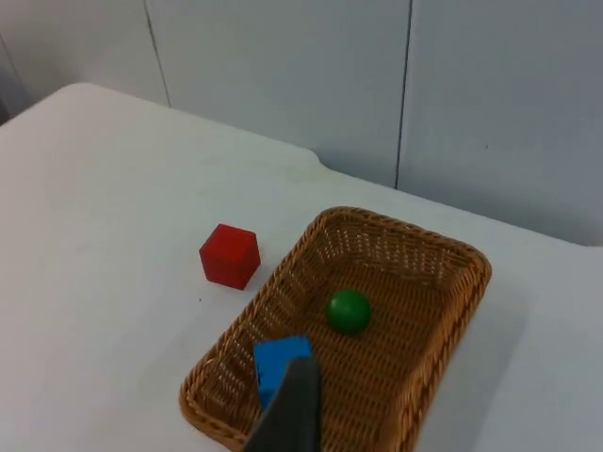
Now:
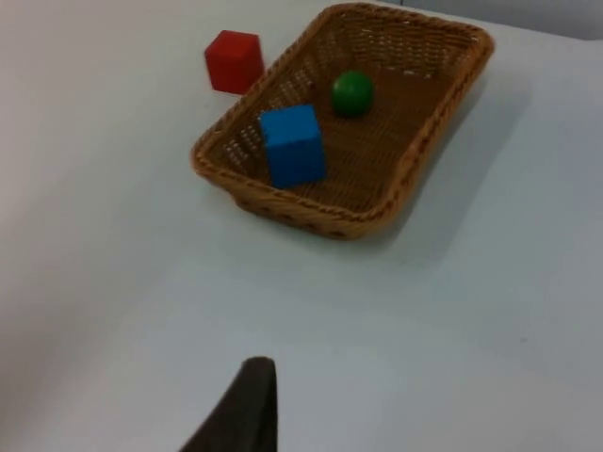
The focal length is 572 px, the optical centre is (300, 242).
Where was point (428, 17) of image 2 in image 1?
[424, 230]
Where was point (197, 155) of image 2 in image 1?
[186, 398]
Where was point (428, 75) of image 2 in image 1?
[424, 283]
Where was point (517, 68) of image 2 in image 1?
[514, 276]
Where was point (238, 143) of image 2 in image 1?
[231, 370]
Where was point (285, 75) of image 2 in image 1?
[282, 289]
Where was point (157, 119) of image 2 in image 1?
[149, 315]
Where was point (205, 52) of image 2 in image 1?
[201, 249]
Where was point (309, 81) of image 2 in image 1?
[306, 288]
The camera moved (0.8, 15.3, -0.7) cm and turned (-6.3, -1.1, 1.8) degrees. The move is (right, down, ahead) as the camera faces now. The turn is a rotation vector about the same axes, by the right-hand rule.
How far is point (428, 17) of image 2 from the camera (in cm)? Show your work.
Same point in image 1: (424, 230)
Lens distortion: small
Without the rotation = (424, 230) rotated by (6.3, 1.1, -1.8) degrees = (435, 162)
Parallax in y = 162 - 17 = 145 px
Pixels from centre = 162 - 242 = -80 px
Depth = (focal length * move down - pixels from centre * move ahead) / parallax = (572 * 15.3 - (-80) * (-0.7)) / 145 = (8751.6 - 56) / 145 = 8695.6 / 145 = 60.0 cm
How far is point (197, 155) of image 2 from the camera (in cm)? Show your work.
Same point in image 1: (186, 398)
Lens distortion: small
Without the rotation = (186, 398) rotated by (6.3, 1.1, -1.8) degrees = (204, 335)
Parallax in y = 335 - 155 = 180 px
Pixels from centre = 335 - 242 = 93 px
Depth = (focal length * move down - pixels from centre * move ahead) / parallax = (572 * 15.3 - 93 * (-0.7)) / 180 = (8751.6 - (-65.1)) / 180 = 8816.7 / 180 = 49.0 cm
